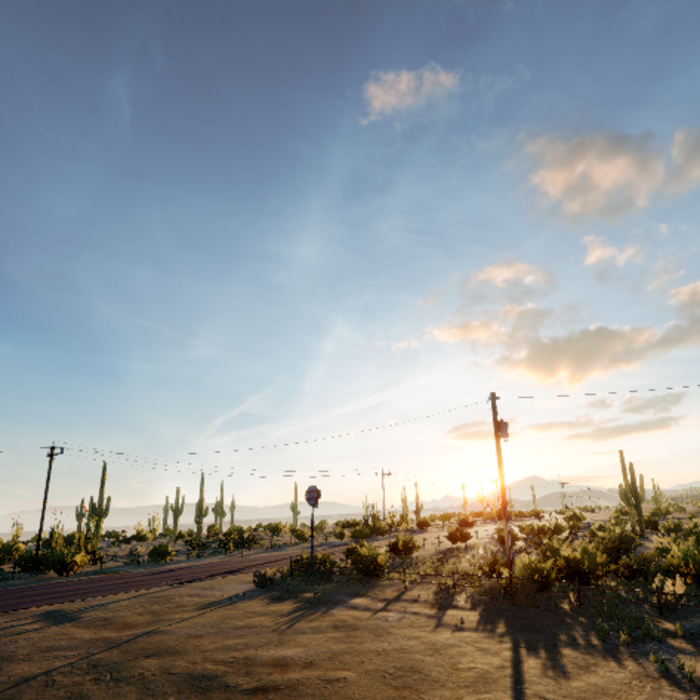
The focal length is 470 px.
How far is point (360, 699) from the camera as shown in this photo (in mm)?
8585

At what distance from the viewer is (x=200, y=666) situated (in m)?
10.6

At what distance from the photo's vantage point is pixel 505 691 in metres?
8.54

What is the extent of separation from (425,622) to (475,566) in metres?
13.6

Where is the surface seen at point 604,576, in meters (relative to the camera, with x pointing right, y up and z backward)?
(11.04, -9.99, -19.07)

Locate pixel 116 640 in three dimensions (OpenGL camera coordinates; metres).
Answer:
(-6.72, -8.53, -13.33)

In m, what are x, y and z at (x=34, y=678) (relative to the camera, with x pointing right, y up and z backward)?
(-7.16, -7.62, -10.55)

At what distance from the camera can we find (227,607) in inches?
676

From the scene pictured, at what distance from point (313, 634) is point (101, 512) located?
4454 centimetres

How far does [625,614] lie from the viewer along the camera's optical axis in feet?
46.6

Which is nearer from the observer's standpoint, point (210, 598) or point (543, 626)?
point (543, 626)

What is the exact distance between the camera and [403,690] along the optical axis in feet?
29.2

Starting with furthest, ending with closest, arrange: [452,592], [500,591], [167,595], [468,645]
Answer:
[167,595] > [452,592] > [500,591] > [468,645]

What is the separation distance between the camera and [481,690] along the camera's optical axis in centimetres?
872

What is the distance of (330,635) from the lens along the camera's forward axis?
1302cm

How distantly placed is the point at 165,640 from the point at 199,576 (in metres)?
13.6

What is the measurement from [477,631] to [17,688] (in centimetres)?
1135

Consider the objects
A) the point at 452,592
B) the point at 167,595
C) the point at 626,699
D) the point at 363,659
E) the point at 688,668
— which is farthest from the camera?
the point at 167,595

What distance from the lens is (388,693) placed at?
28.9 feet

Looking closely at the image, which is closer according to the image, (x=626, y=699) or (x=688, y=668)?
(x=626, y=699)

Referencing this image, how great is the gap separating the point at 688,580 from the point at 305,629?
1604 centimetres

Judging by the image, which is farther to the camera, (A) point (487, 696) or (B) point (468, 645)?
(B) point (468, 645)

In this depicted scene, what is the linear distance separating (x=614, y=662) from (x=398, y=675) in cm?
500
